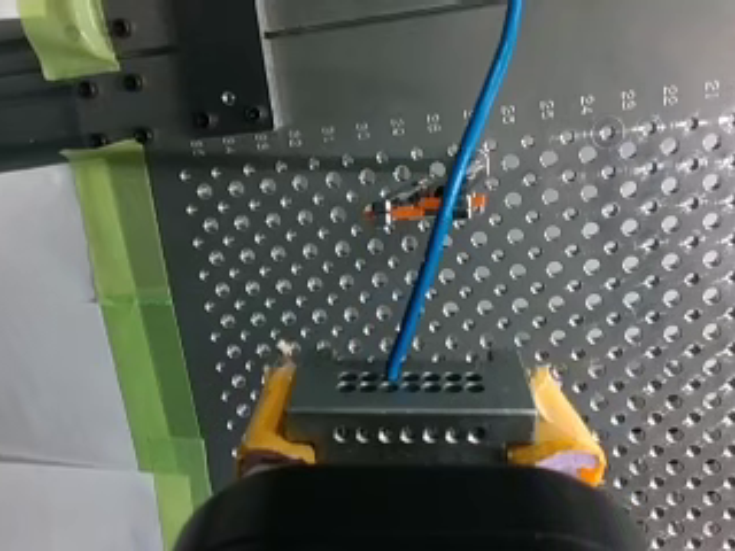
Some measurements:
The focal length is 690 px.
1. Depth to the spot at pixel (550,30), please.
35cm
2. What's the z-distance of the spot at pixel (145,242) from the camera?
43cm
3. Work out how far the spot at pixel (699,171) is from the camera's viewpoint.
35cm
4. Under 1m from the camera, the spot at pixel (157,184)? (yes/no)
Yes
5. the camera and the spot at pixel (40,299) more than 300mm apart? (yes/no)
Yes
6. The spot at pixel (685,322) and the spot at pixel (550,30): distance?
17cm
